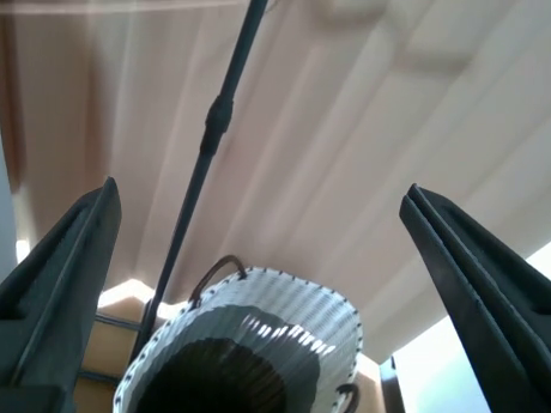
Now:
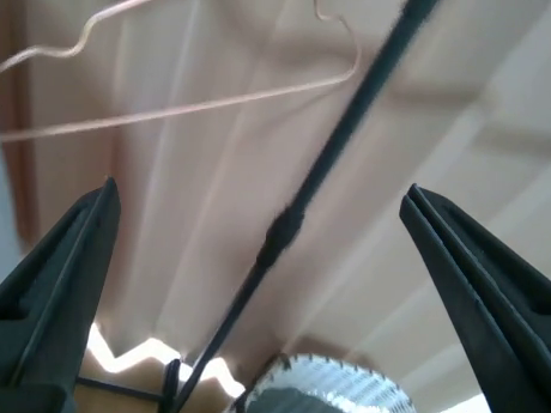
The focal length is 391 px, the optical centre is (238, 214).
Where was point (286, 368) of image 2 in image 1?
[242, 278]
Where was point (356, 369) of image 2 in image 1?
[307, 283]
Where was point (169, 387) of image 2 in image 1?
[147, 322]
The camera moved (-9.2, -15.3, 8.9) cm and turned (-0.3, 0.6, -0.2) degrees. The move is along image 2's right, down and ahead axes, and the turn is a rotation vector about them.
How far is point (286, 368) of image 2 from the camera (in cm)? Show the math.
In image 1: (242, 278)
Lens distortion: small
Without the rotation = (242, 278) rotated by (0.3, -0.6, 0.2) degrees = (238, 276)
Parallax in y = 276 - 368 = -92 px
Pixels from centre = 276 - 214 = 62 px
Depth = (focal length * move down - pixels from centre * move ahead) / parallax = (391 * (-15.3) - 62 * 8.9) / (-92) = (-5982.3 - 551.8) / (-92) = -6534.1 / (-92) = 71.0 cm
